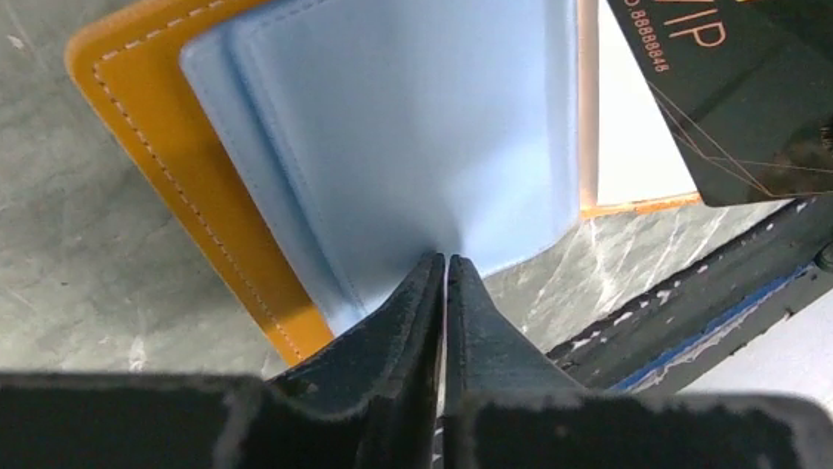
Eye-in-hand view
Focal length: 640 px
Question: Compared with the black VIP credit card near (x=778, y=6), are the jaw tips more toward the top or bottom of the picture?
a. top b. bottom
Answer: b. bottom

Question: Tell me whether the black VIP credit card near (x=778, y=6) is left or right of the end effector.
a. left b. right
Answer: b. right

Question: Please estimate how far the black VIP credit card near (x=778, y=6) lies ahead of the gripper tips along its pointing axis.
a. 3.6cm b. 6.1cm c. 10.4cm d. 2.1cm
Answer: d. 2.1cm

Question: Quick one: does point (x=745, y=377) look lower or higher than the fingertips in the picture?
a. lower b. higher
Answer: a. lower

